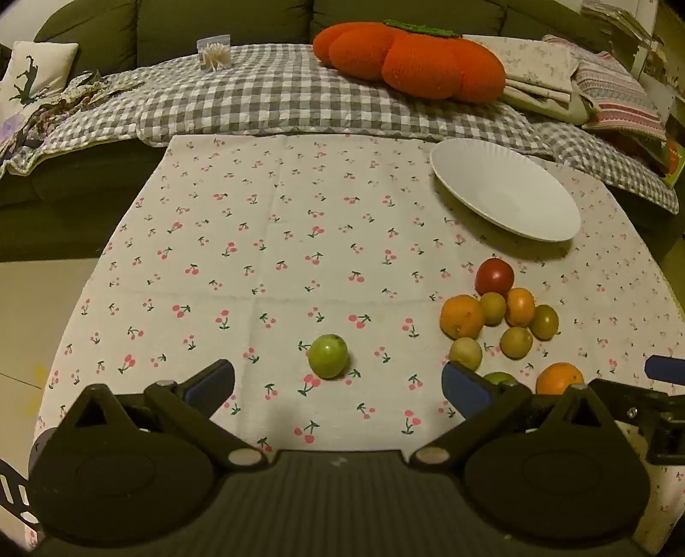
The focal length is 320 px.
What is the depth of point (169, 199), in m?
0.340
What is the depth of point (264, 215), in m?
0.327
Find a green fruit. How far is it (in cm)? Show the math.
Location: (329, 354)
Endpoints: (313, 342), (343, 369)
Size in the image = √((343 - 313)² + (369 - 342)²) = 40 px
True size ≈ 2.7 cm
Depth = focal length · true size / size in the image = 320 · 2.7 / 40 = 21.6 cm
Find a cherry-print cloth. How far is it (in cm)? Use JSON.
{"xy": [251, 248], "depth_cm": 29.6}
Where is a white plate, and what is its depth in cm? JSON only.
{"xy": [512, 192], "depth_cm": 38.4}
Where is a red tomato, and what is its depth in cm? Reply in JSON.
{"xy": [495, 273], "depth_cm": 26.2}
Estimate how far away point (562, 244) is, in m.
0.335
